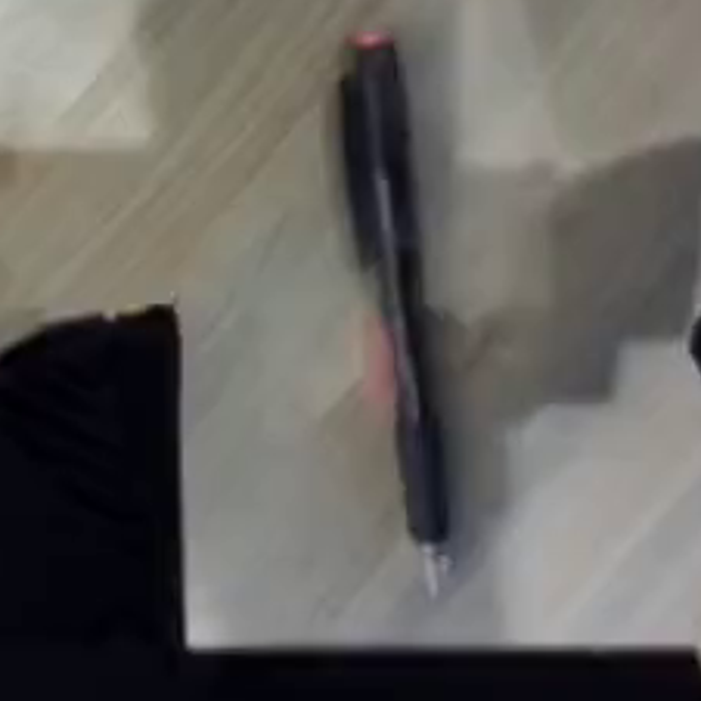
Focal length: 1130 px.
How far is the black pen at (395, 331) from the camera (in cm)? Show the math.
Actual size ~ 12.9 cm
Edges: (364, 35), (418, 544)
Size in the image = sqrt((418 - 364)**2 + (544 - 35)**2) = 512 px
Distance = focal length * actual size / size in the image = 1130 * 12.9 / 512 = 28.5 cm
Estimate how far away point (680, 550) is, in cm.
30.8
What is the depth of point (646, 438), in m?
0.299
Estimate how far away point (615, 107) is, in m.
0.278
